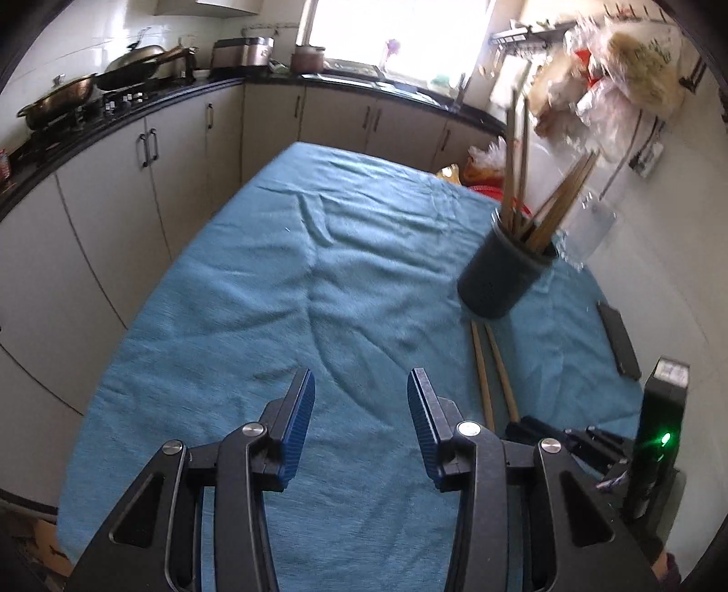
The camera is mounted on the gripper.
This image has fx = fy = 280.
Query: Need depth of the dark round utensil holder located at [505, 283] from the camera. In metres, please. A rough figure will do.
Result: 0.26 m.
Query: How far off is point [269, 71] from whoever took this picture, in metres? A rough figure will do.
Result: 1.21 m.
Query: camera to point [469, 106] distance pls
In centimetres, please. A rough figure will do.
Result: 141 cm.
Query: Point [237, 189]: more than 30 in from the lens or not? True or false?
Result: True.
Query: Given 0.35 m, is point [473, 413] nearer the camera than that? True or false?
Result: True.
